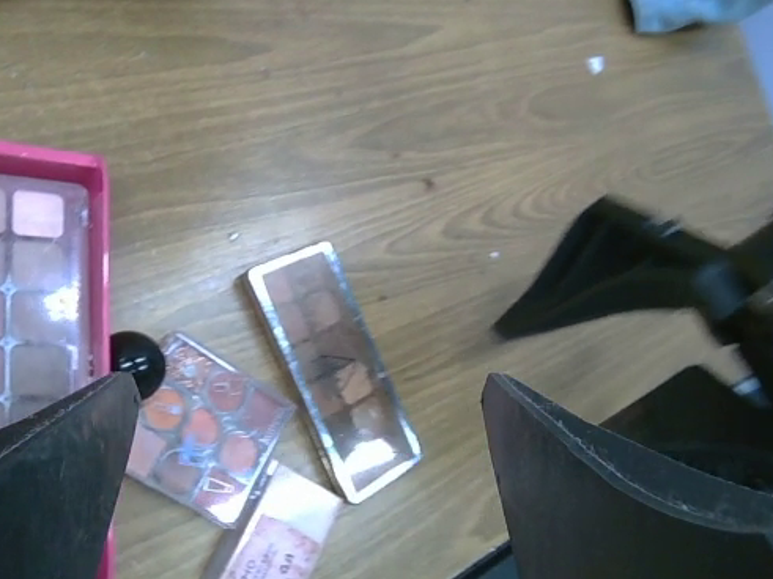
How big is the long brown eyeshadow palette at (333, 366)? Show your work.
Real size ≈ 12.9 cm
Endpoints: (285, 255), (385, 483)
Apparent size = sqrt((385 - 285)^2 + (483 - 255)^2) = 249 px
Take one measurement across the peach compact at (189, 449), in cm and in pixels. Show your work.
Real size ≈ 6.4 cm
Endpoints: (166, 494), (232, 367)
Apparent size = sqrt((232 - 166)^2 + (494 - 367)^2) = 143 px
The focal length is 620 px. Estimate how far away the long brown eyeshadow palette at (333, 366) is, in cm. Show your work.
Depth = focal length * real size / apparent size = 620 * 12.9 / 249 = 32.1 cm
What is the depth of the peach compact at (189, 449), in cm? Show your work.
Depth = focal length * real size / apparent size = 620 * 6.4 / 143 = 27.7 cm
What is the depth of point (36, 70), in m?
0.283
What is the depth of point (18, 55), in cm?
28.0
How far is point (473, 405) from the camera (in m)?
0.370
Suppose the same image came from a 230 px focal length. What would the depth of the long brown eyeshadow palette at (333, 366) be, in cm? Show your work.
Depth = focal length * real size / apparent size = 230 * 12.9 / 249 = 11.9 cm
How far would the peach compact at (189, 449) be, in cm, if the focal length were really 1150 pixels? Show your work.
Depth = focal length * real size / apparent size = 1150 * 6.4 / 143 = 51.5 cm
